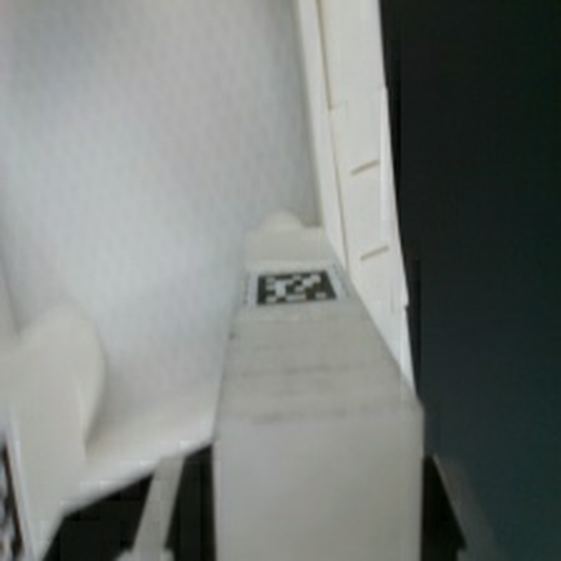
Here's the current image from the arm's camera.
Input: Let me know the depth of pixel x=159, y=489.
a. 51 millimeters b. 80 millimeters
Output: b. 80 millimeters
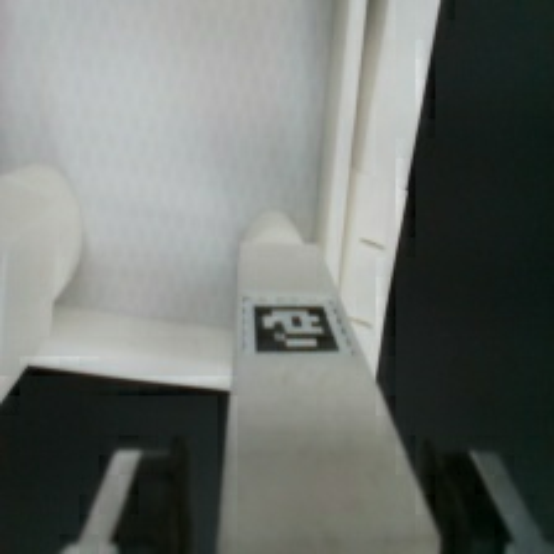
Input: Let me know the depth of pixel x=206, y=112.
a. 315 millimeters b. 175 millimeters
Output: b. 175 millimeters
